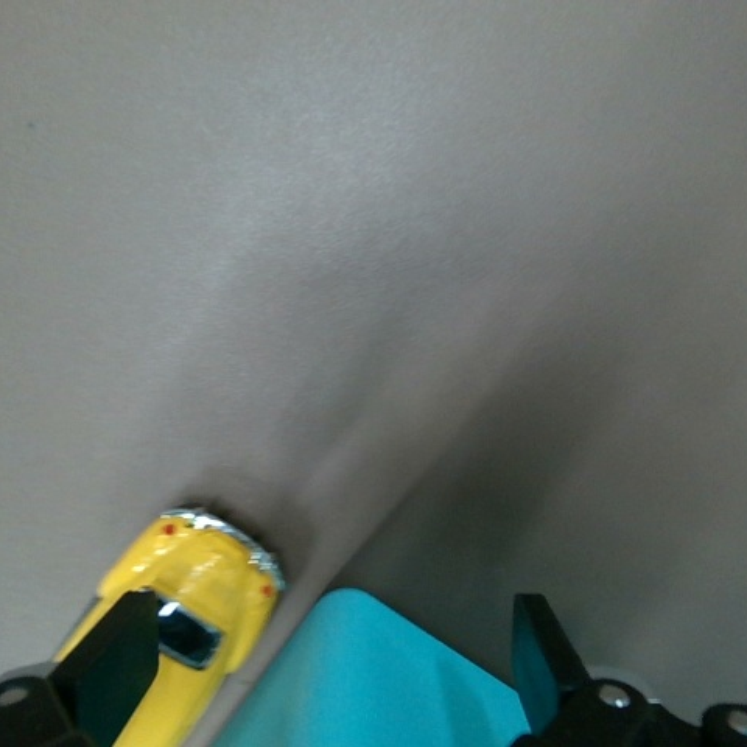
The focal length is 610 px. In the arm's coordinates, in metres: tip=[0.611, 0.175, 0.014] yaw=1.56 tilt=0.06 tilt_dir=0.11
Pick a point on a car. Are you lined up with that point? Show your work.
Car: at (192, 613)
Going straight down, the gripper lands at: (342, 564)
Gap right in the image ≈ -0.041 m
Gap up in the image ≈ -0.003 m
Image right, in the arm's axes = (cos(yaw), sin(yaw)) = (cos(1.56), sin(1.56)) = (0.011, 1.000)
Image up, in the arm's axes = (-sin(yaw), cos(yaw)) = (-1.000, 0.011)
Move = gap right × image right + gap up × image up = -0.041 × (0.011, 1.000) + (-0.003) × (-1.000, 0.011) = (0.003, -0.041) m
New position = tip + move = (0.611, 0.175) + (0.003, -0.041) = (0.614, 0.134) m
Length of the move = √(0.003² + (-0.041)²) = 0.041 m
Lined up (within 0.02 m)? 0.041 ≥ 0.02, so no
